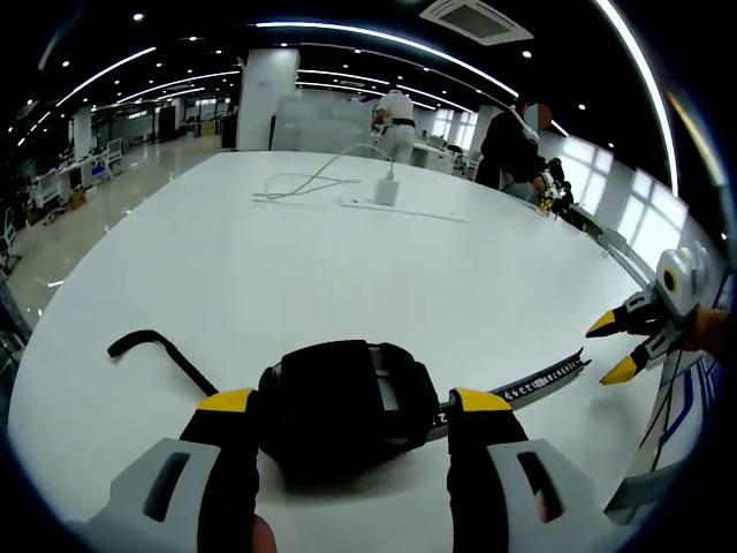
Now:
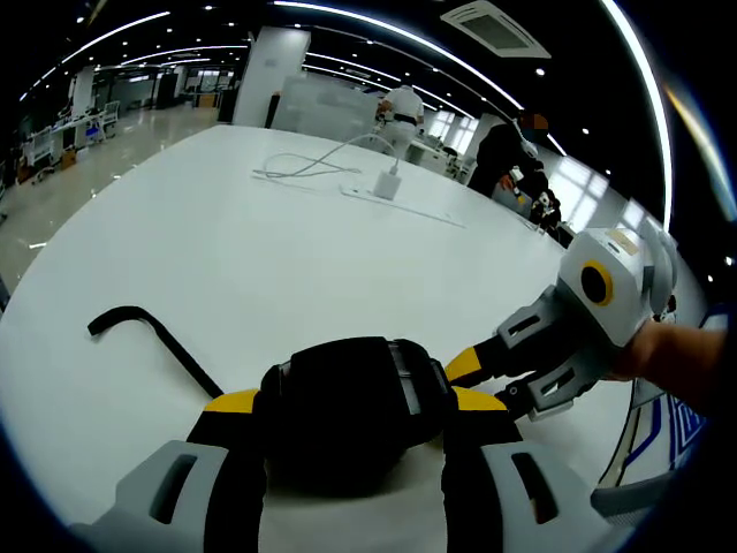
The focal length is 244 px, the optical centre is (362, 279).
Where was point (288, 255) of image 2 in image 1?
[290, 271]
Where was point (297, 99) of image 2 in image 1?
[293, 117]
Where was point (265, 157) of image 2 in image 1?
[265, 179]
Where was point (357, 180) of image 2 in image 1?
[357, 190]
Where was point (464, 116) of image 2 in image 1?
[463, 112]
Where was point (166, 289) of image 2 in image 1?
[177, 314]
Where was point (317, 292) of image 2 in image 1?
[318, 303]
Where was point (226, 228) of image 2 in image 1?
[230, 252]
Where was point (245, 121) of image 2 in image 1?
[248, 145]
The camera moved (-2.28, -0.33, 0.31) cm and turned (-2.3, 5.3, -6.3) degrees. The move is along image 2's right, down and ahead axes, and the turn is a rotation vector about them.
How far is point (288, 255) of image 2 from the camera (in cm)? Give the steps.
In image 1: (290, 271)
Lens distortion: small
Corrected for the turn = (290, 271) rotated by (2.3, -5.3, 6.3) degrees = (266, 251)
Shift in x = 266 − 288 = -22 px
Pixels from centre = 266 − 362 = -96 px
Depth = (focal length × move right − pixels from centre × move ahead) ÷ shift = (244 × (-2.28) − (-96) × 0.31) ÷ (-22) = (-556.32 − (-29.76)) ÷ (-22) = -526.56 ÷ (-22) = 23.9 cm
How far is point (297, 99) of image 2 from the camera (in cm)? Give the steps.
In image 1: (293, 117)
Lens distortion: too large to triangulate
Estimated depth ≈ 78.3 cm
